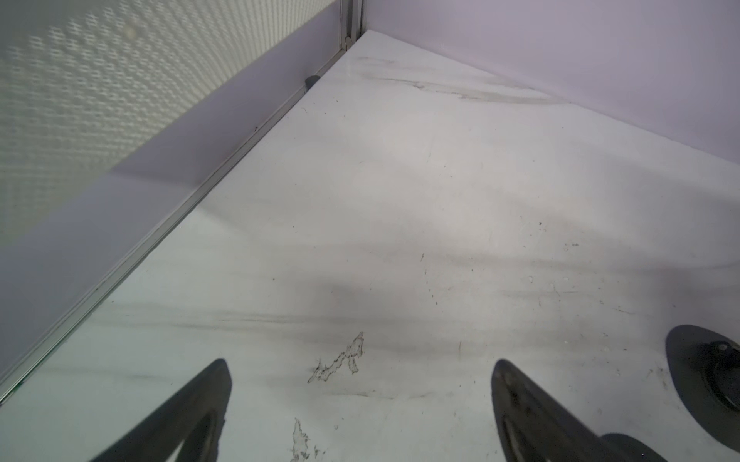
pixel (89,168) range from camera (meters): 0.085
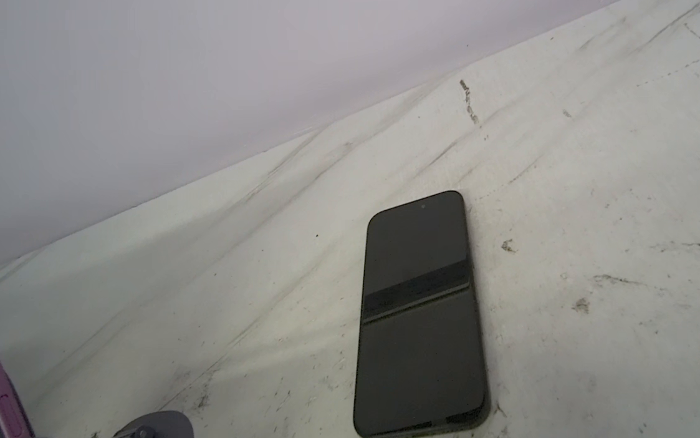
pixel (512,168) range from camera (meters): 0.285
